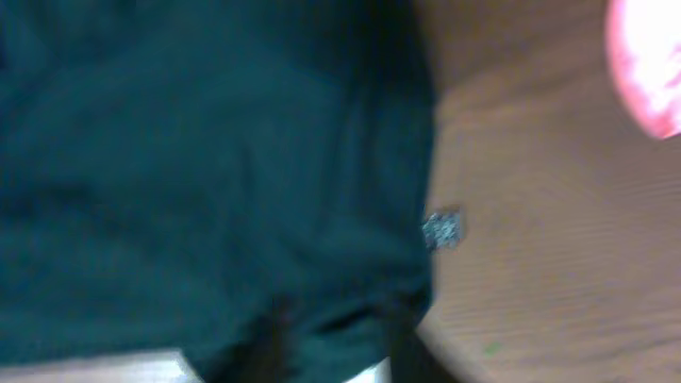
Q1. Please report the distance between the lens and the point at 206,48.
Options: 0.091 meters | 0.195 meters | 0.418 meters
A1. 0.195 meters

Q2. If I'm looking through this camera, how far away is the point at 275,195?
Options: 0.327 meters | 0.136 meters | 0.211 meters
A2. 0.211 meters

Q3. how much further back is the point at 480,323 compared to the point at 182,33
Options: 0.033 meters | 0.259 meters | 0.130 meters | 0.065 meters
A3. 0.033 meters

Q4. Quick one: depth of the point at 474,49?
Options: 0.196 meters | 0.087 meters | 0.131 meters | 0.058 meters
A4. 0.196 meters

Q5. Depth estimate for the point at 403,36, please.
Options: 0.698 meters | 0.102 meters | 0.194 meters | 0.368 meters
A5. 0.194 meters

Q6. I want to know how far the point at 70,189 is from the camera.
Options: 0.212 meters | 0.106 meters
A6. 0.212 meters

